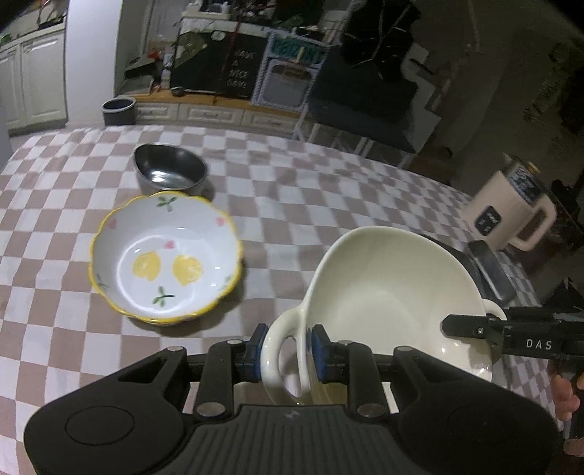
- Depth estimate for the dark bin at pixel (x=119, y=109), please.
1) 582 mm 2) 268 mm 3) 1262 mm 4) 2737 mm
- 3)
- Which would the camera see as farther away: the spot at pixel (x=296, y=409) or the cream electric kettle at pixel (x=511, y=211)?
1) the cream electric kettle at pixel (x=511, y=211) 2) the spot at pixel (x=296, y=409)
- 1)
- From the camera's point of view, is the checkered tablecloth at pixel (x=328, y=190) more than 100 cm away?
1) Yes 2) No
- 2)
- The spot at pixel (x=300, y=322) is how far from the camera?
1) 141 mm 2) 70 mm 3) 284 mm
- 1)
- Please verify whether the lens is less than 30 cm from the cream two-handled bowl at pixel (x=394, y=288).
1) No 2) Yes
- 2)
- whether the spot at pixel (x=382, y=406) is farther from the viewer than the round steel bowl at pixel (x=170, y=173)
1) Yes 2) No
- 2)
